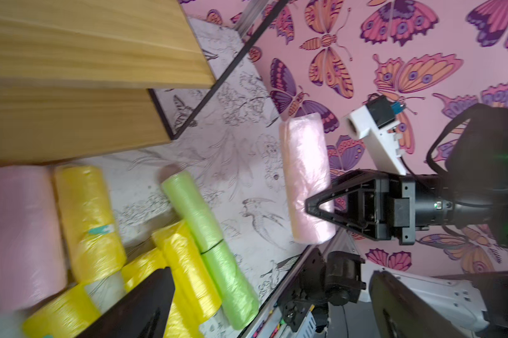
The yellow roll at pixel (96, 250) lies to the gripper's left.
Ignoring sideways offset, the green roll at pixel (236, 290) is ahead of the fingertips along the approach axis by 6.4 in.
In the gripper's forward direction, the gap from the tips to the yellow roll at pixel (96, 250) measures 4.7 in.
The end effector points straight at the green roll at pixel (236, 290) after shifting 2.4 in left and 9.9 in down.
